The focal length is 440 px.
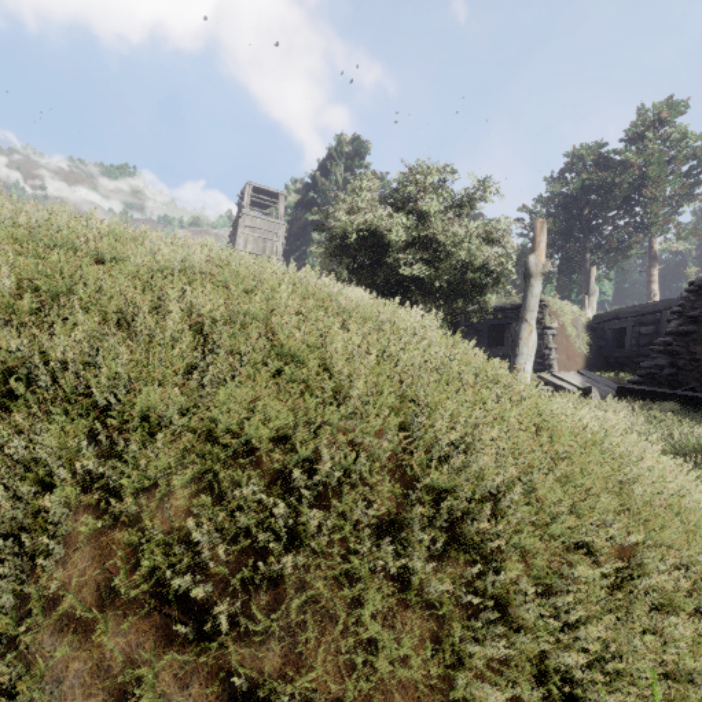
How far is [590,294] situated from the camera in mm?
17861

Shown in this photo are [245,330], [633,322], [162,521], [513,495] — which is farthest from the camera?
[633,322]

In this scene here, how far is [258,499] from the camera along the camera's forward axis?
1778 mm

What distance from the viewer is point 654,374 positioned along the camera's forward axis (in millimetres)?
11081

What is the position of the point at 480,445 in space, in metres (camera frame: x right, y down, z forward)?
(0.57, 0.42, 1.95)

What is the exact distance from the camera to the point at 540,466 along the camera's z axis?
81.6 inches

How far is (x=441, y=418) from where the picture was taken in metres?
2.10

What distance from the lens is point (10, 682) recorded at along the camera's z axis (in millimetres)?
1327

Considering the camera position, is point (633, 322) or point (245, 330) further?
point (633, 322)

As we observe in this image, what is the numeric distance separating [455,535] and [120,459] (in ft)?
4.63

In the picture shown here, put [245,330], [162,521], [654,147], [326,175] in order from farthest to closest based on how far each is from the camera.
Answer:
[326,175], [654,147], [245,330], [162,521]

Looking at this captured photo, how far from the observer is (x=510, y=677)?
60.5 inches

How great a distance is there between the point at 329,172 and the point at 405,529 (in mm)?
39307

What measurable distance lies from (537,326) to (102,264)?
50.7 feet

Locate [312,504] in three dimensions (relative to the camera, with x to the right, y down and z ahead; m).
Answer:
(-0.16, 0.64, 1.81)

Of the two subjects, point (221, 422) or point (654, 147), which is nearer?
point (221, 422)

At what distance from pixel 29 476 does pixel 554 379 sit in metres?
11.2

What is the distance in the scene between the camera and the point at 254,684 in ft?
4.68

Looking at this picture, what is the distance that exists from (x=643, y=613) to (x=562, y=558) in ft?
1.10

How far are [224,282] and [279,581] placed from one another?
1.85 m

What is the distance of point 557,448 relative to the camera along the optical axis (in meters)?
2.26

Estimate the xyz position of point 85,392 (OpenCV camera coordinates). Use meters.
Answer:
(-1.08, 0.17, 1.78)
